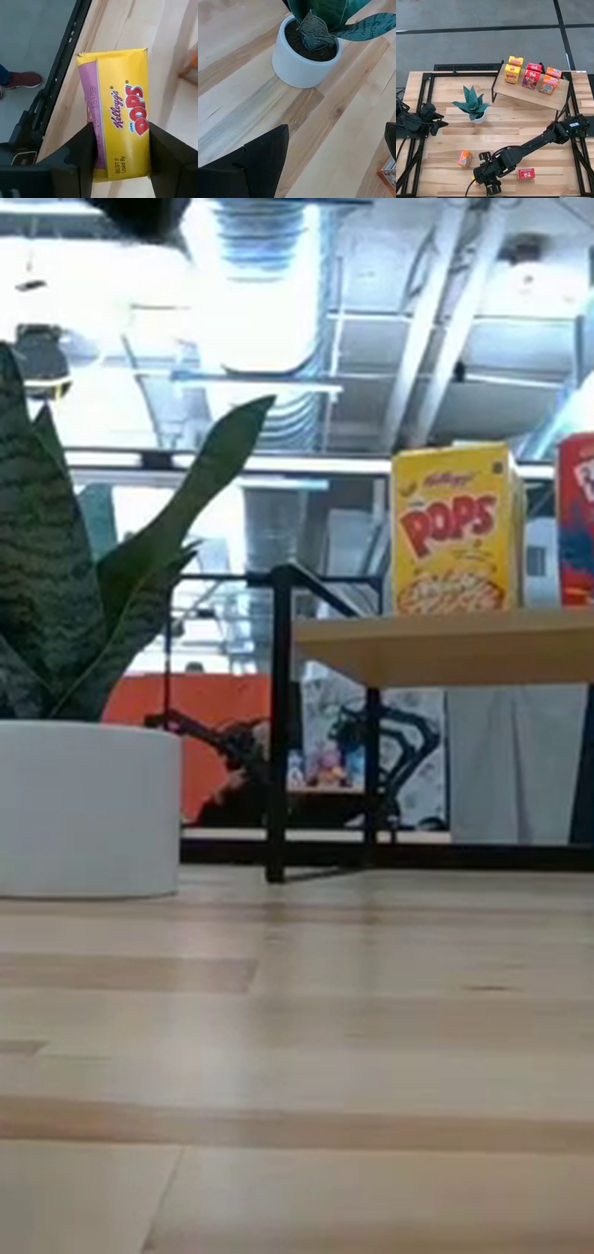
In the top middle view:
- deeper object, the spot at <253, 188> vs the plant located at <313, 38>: the plant located at <313, 38>
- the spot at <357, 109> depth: 31.8 cm
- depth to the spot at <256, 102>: 27.2 cm
